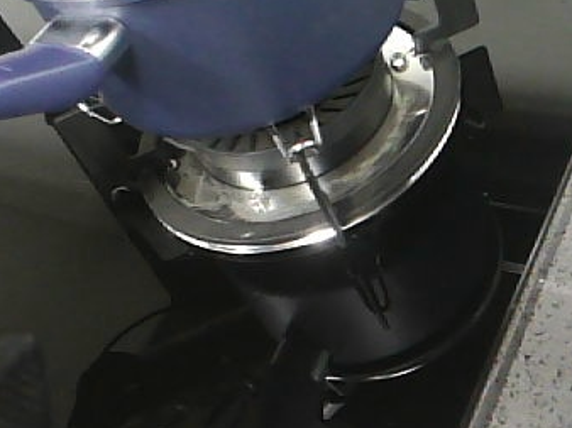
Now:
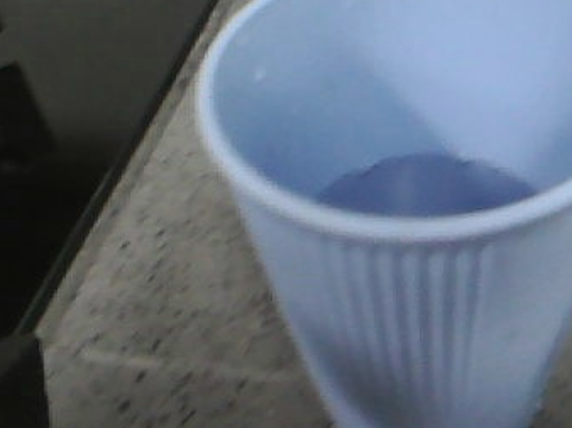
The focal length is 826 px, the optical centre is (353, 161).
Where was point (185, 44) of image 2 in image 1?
out of view
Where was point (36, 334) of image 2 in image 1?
[539, 257]
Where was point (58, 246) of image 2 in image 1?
[547, 195]
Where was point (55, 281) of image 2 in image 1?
[548, 221]
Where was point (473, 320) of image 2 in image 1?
out of view
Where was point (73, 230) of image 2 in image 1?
[556, 184]
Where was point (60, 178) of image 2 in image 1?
[538, 142]
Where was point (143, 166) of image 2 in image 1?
out of view
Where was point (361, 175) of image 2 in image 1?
out of view
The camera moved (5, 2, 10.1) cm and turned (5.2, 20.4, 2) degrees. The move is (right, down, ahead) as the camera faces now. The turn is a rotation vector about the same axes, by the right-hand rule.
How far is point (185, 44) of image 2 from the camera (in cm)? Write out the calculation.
Same point in image 1: out of view, so can't triangulate
Depth by eye ≈ 35.0 cm
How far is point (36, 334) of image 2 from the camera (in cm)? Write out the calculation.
Same point in image 1: (539, 257)
Lens distortion: small
Corrected for the turn = (539, 257) rotated by (-5.2, -20.4, -2) degrees = (246, 331)
Parallax in x = 246 − 36 = 210 px
Pixels from centre = 246 − 353 = -107 px
Depth = (focal length × move right − pixels from centre × move ahead) / parallax = (826 × 5 − (-107) × 10.1) / 210 = (4130 − (-1080.7)) / 210 = 5210.7 / 210 = 24.8 cm
